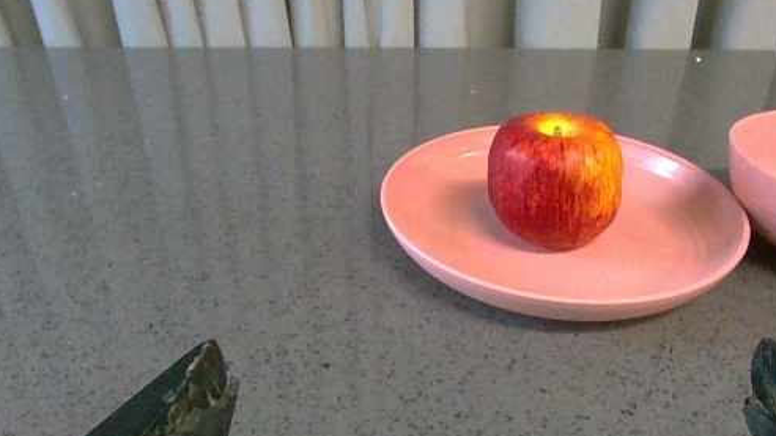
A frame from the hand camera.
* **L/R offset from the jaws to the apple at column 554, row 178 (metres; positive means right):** 0.055
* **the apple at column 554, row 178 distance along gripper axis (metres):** 0.188
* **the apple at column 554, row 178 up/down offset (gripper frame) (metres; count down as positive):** 0.063
